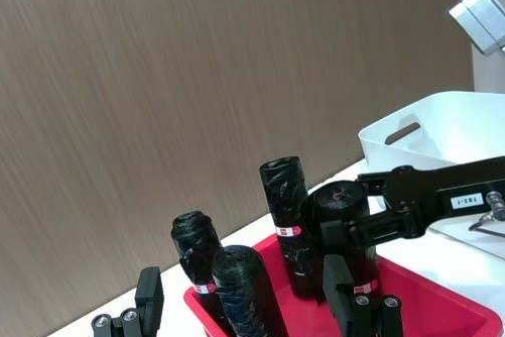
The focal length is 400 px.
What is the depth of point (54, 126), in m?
0.497
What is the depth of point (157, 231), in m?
0.584
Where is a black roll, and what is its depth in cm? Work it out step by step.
Pixel: (241, 277)
Opposite edges: (225, 313), (274, 295)
Size in the image = √((274 − 225)² + (313 − 295)²) = 52 px
Real size ≈ 4.1 cm
Distance = focal length × real size / size in the image = 400 × 4.1 / 52 = 31.5 cm
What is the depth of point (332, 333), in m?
0.408
